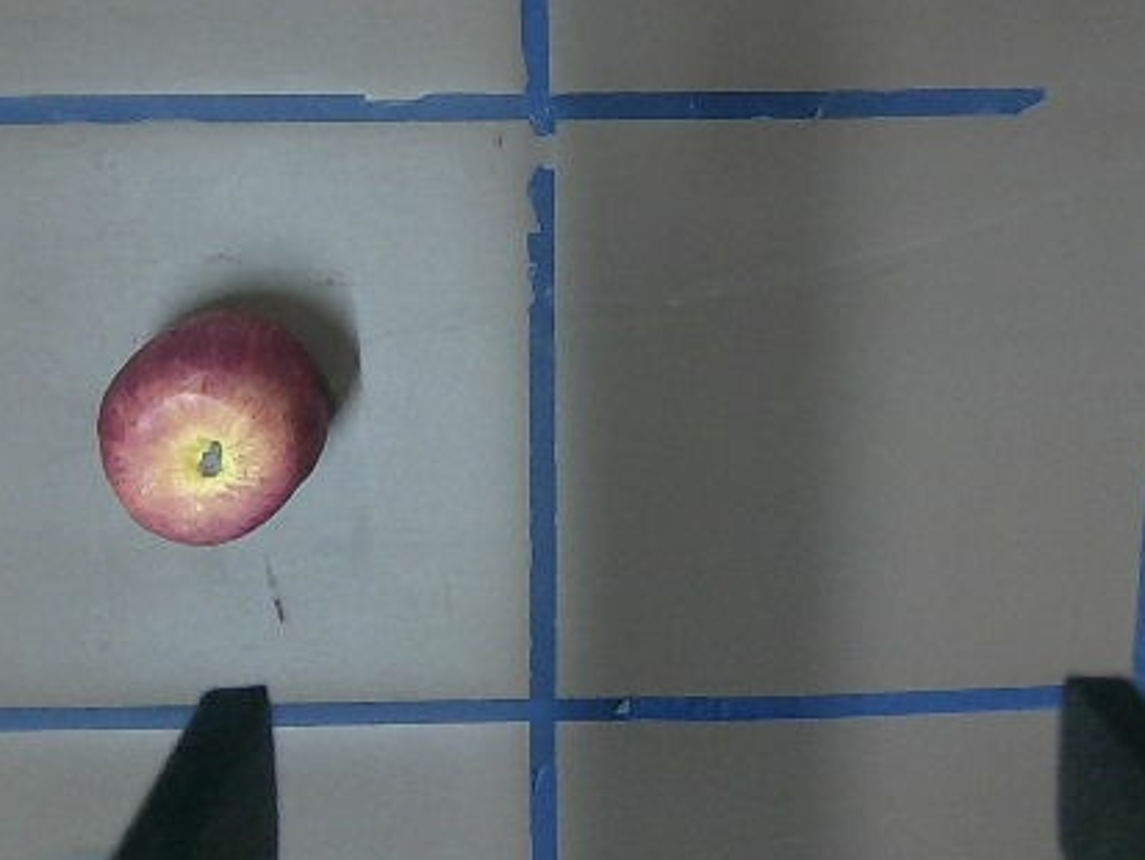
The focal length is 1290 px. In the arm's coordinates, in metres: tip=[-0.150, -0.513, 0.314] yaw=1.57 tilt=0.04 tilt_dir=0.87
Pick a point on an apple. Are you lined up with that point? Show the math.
Apple: at (214, 414)
Going straight down, the gripper lands at: (570, 280)
Error right in the image ≈ -0.119 m
Error up in the image ≈ -0.032 m
Image right, in the arm's axes = (cos(yaw), sin(yaw)) = (cos(1.57), sin(1.57)) = (0.001, 1.000)
Image up, in the arm's axes = (-sin(yaw), cos(yaw)) = (-1.000, 0.001)
Move = error right · image right + error up · image up = -0.119 · (0.001, 1.000) + (-0.032) · (-1.000, 0.001) = (0.032, -0.119) m
Goal = tip + move = (-0.150, -0.513) + (0.032, -0.119) = (-0.118, -0.632) m
Length of the move = √(0.032² + (-0.119)²) = 0.123 m
Lined up (within 0.02 m)? 0.123 ≥ 0.02, so no
